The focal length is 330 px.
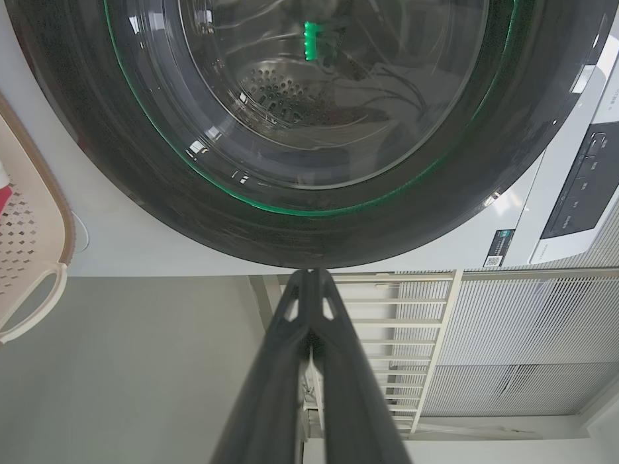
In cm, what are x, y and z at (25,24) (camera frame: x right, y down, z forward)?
(-23.4, -17.2, 24.9)

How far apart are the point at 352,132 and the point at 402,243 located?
0.13 meters

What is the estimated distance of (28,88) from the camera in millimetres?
316

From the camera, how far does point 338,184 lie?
0.36m

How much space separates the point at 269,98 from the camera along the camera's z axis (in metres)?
0.35

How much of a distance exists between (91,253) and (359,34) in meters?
0.45

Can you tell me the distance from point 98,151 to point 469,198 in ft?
1.21

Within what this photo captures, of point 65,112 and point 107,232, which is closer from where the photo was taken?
point 65,112

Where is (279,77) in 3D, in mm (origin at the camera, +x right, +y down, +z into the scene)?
(-32, -165, 340)

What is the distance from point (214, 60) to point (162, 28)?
0.05 metres

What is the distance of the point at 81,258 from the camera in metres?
0.47

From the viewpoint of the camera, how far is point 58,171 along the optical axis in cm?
37.8

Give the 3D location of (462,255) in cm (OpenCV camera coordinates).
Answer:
(20.1, 3.1, 42.7)

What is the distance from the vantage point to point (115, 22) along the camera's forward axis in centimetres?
25.9

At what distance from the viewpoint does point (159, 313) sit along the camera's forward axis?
83.9cm

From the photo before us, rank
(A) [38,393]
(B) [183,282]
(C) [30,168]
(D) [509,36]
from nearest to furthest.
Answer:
(D) [509,36] < (C) [30,168] < (A) [38,393] < (B) [183,282]

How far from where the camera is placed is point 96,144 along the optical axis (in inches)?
12.20

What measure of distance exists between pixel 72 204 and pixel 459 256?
0.51 m

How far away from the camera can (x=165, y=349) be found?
2.815 feet

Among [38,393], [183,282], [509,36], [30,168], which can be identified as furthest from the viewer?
[183,282]

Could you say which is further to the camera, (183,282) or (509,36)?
(183,282)

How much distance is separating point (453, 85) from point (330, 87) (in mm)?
121
